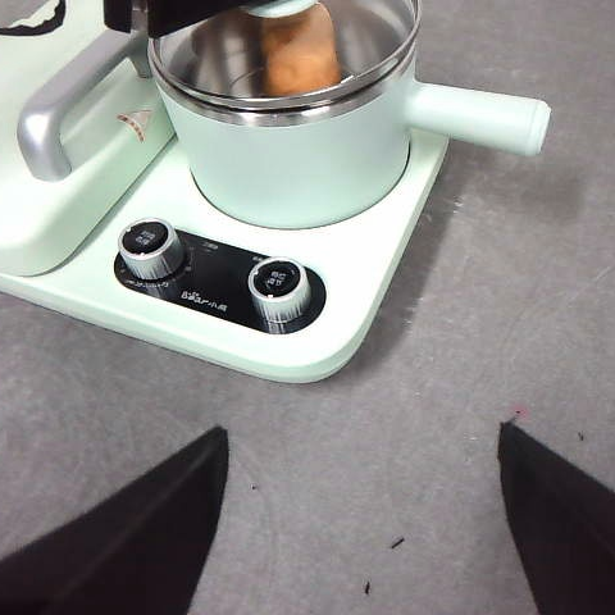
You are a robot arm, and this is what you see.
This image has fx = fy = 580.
| remaining stroke from fingertips to the lid at (224, 39) | 30.7 cm |
| Fingers up or down in cam image for the lid at (224, 39) | Up |
| the lid at (224, 39) left or right of hand | Left |
